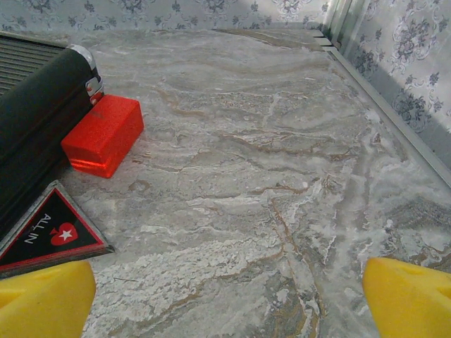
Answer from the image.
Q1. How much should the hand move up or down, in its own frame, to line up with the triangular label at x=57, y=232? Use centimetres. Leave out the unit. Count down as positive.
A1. 3

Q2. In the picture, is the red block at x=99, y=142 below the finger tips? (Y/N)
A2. N

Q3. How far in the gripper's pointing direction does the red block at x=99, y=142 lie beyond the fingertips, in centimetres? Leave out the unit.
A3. 11

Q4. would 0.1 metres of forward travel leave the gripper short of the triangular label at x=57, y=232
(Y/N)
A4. N

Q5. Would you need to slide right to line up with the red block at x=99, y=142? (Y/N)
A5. N

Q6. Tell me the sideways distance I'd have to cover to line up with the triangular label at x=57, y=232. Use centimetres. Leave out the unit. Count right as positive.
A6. -10

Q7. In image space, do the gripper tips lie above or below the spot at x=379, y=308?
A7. above

